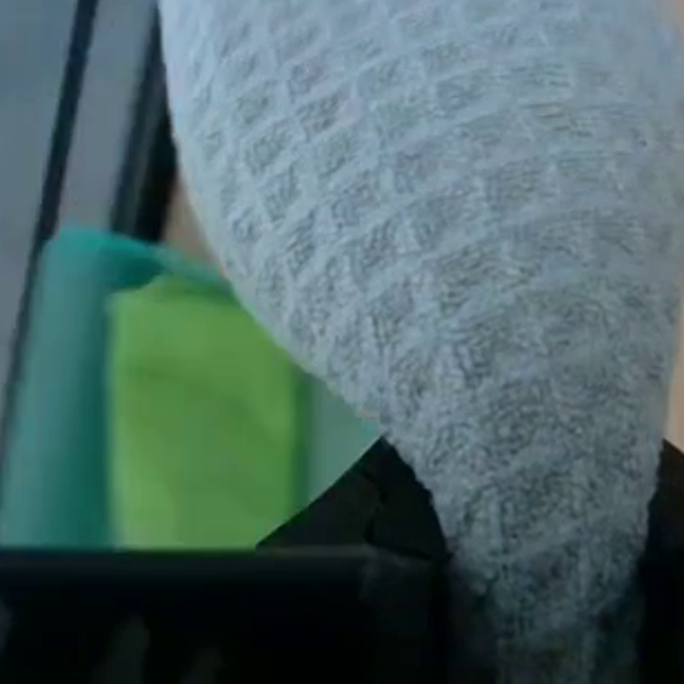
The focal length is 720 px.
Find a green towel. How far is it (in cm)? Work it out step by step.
Pixel: (203, 414)
Opposite edges: (109, 413), (298, 413)
Size in pixels = 298 - 109 = 189 px
True size ~ 7.7 cm
Distance from the camera = focal length * true size / size in pixels = 720 * 7.7 / 189 = 29.3 cm
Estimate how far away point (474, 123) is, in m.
0.08
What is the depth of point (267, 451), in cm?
29.9
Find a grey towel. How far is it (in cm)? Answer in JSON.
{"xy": [445, 121], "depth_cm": 8.2}
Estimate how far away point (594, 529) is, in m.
0.07
